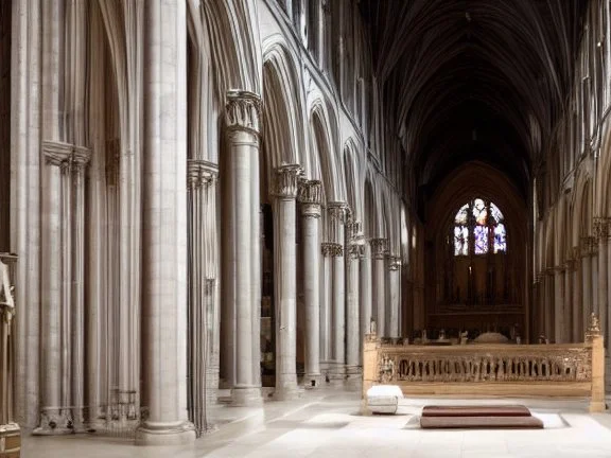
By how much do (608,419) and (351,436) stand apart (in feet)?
15.6

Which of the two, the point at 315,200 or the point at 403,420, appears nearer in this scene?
the point at 403,420

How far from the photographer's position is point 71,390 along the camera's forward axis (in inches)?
574

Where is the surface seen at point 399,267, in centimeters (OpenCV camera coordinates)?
(414, 171, 4592)

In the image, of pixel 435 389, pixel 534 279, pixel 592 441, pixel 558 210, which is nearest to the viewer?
pixel 592 441

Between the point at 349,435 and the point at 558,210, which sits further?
the point at 558,210

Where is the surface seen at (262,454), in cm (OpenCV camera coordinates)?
(-47, 245, 1139)

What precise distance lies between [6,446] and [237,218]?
9.48m

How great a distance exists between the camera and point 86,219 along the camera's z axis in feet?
50.0

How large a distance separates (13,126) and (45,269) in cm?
201

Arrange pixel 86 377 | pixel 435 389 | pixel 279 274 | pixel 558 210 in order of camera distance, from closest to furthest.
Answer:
1. pixel 86 377
2. pixel 435 389
3. pixel 279 274
4. pixel 558 210

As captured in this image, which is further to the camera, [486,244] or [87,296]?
[486,244]

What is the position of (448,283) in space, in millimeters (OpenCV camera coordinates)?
(9177, 3514, 66932)

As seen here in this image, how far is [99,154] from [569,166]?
2790cm

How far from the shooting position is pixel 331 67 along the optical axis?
2923cm

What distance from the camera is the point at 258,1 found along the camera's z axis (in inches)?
780

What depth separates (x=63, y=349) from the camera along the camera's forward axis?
566 inches

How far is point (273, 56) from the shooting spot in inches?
850

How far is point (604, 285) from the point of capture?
29.5 metres

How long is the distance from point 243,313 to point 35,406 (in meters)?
5.34

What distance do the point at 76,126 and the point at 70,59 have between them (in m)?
0.94

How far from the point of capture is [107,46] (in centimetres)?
1608

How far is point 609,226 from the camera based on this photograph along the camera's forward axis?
96.0ft
